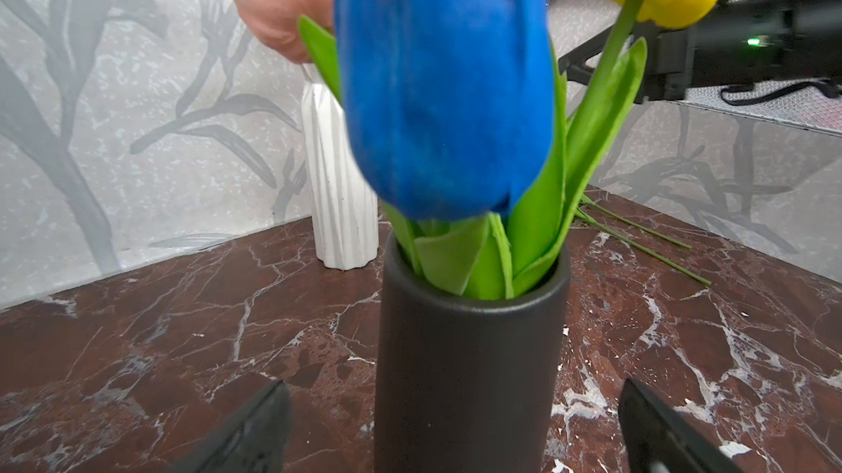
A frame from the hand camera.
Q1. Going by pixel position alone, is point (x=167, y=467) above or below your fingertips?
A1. below

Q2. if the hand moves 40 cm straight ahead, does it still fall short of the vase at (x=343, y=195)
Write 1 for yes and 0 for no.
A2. 0

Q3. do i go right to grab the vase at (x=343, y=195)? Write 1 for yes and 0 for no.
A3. 0

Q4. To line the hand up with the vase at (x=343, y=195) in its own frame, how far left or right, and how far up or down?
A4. left 12.7 cm; down 8.2 cm

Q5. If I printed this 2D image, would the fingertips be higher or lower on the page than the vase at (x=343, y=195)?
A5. lower

